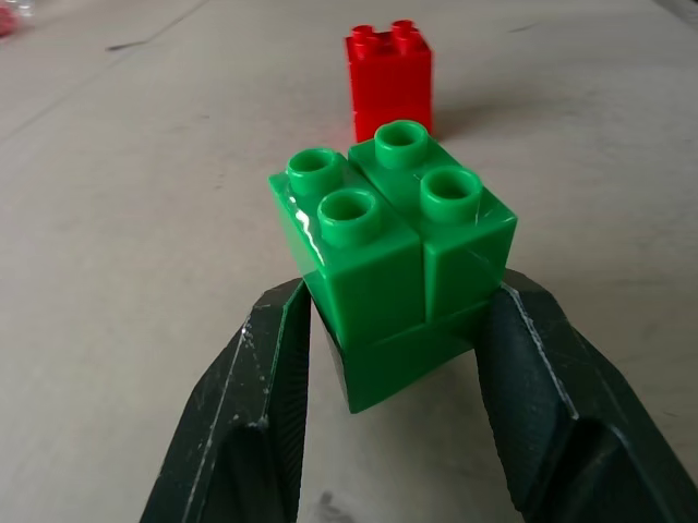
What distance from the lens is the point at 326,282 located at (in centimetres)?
7.0

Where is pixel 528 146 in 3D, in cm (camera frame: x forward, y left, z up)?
(15.4, -6.4, 4.2)

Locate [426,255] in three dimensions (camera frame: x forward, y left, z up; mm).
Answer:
(73, -13, 1)

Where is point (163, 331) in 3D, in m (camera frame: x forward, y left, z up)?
(0.112, 0.049, -0.018)

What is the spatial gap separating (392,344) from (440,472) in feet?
0.08

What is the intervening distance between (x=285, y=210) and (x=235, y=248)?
0.188 ft

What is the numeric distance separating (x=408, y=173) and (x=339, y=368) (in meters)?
0.04

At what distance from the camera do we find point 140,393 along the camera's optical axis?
98 millimetres

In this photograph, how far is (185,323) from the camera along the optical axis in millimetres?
113

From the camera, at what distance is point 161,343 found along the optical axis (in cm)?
10.9

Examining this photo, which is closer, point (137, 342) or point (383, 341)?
point (383, 341)

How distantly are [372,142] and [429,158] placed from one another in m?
0.01

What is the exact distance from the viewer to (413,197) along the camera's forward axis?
80mm

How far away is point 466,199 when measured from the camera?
0.07m

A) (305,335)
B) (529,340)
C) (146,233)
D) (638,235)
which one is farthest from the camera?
(146,233)

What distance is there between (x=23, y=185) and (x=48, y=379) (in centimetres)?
11.4

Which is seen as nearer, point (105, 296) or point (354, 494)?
point (354, 494)

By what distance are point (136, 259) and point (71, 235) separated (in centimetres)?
3.4

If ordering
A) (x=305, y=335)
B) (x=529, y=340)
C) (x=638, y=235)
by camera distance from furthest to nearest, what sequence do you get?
1. (x=638, y=235)
2. (x=305, y=335)
3. (x=529, y=340)

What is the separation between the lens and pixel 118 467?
8.6 cm

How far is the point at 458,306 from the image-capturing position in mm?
82

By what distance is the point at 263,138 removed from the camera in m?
0.18
